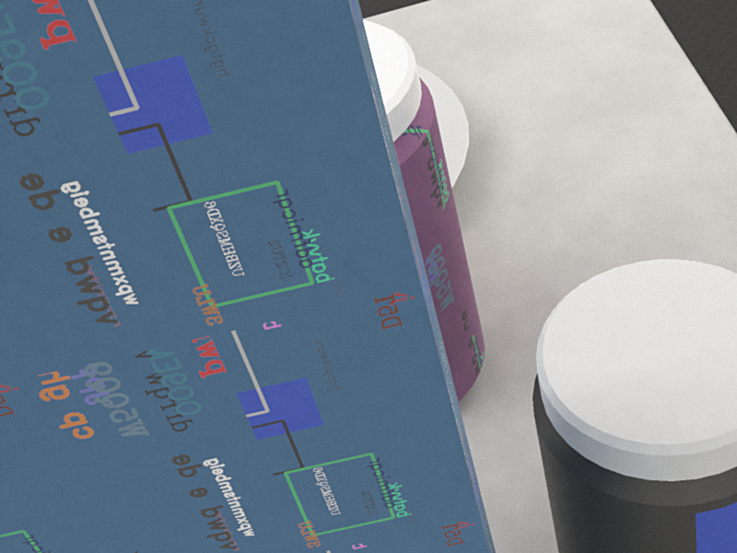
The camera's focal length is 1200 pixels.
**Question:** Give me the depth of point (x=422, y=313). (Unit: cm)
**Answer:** 21.3cm.

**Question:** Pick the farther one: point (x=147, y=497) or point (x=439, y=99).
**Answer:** Point (x=439, y=99).

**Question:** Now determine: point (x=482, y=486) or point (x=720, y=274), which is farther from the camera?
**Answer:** Point (x=482, y=486).

